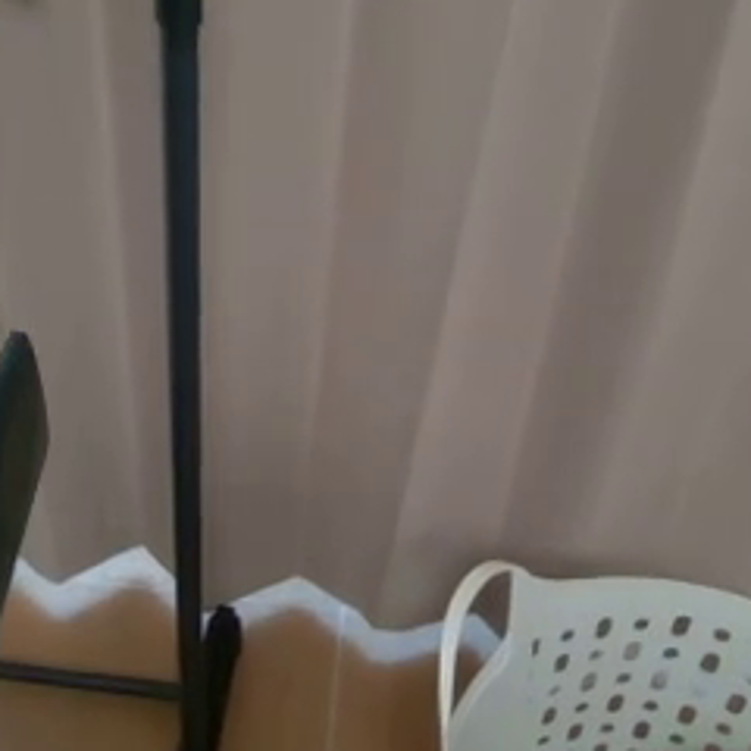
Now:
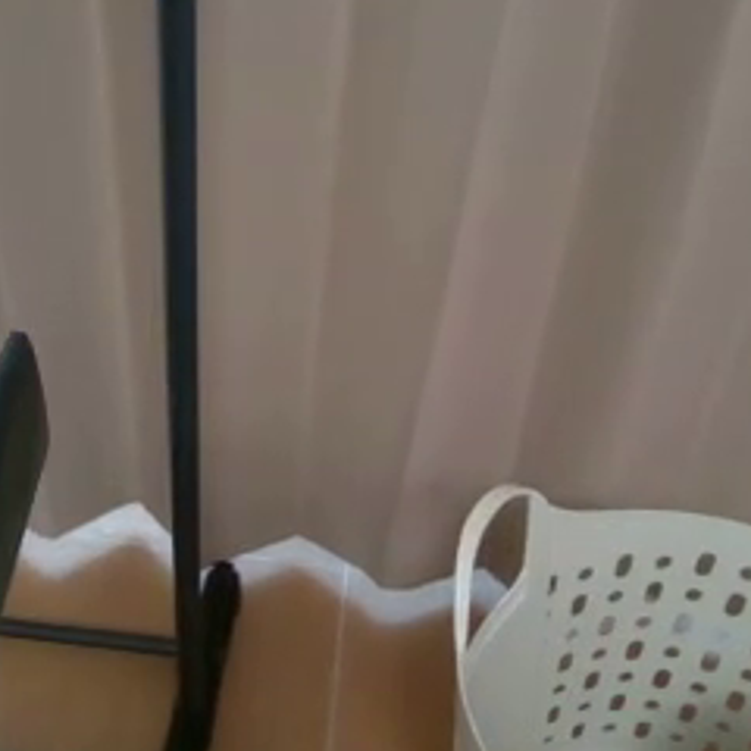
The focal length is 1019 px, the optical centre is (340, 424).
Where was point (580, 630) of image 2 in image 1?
[563, 686]
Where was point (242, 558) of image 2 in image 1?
[243, 601]
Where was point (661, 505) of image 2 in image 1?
[639, 569]
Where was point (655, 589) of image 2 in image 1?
[634, 649]
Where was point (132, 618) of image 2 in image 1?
[136, 662]
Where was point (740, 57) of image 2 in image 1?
[716, 160]
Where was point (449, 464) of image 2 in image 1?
[441, 519]
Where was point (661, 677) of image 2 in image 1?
[641, 728]
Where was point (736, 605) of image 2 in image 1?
[711, 663]
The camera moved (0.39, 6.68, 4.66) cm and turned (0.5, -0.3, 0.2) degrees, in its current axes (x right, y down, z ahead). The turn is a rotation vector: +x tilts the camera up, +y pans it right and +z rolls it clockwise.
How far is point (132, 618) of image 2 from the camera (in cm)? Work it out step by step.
Same point in image 1: (136, 662)
Lens distortion: small
With the camera's turn undone = (136, 662) rotated by (-0.5, 0.3, -0.2) degrees = (142, 672)
Parallax in y = 672 - 618 = 54 px
Pixels from centre = 672 - 424 = 248 px
Depth = (focal length * move down - pixels from centre * move ahead) / parallax = (1019 * 6.68 - 248 * 4.66) / 54 = (6806.92 - 1155.68) / 54 = 5651.24 / 54 = 104.7 cm
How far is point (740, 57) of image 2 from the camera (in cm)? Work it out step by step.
Same point in image 1: (716, 160)
Lens distortion: small
With the camera's turn undone = (716, 160) rotated by (-0.5, 0.3, -0.2) degrees = (720, 168)
Parallax in y = 168 - 57 = 111 px
Pixels from centre = 168 - 424 = -256 px
Depth = (focal length * move down - pixels from centre * move ahead) / parallax = (1019 * 6.68 - (-256) * 4.66) / 111 = (6806.92 - (-1192.96)) / 111 = 7999.88 / 111 = 72.1 cm
